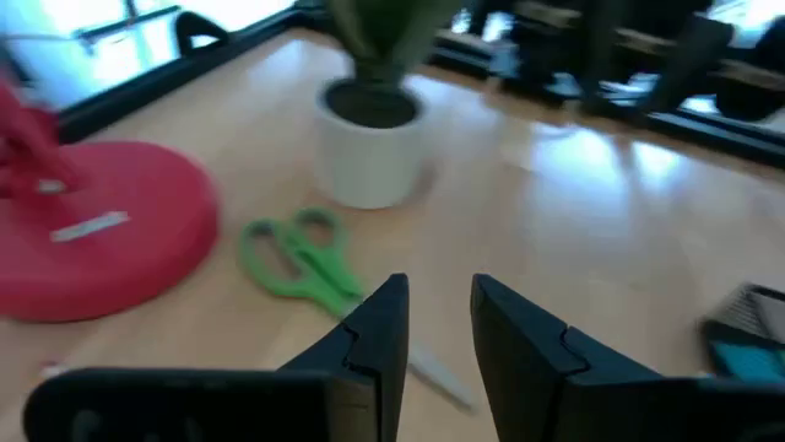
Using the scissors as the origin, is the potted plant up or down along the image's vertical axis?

up

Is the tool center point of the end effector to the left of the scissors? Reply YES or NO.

NO

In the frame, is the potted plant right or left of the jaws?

left

